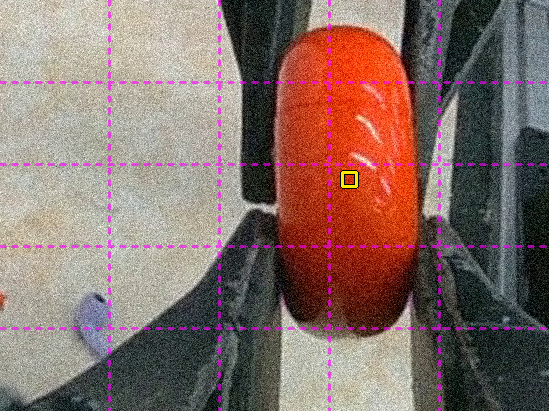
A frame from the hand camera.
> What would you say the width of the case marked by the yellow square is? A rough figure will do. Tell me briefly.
The case marked by the yellow square: about 2 cm.
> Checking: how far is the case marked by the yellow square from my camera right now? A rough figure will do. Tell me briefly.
Somewhere near 12 cm.
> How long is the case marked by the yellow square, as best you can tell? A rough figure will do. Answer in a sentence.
It's about 4 cm long.
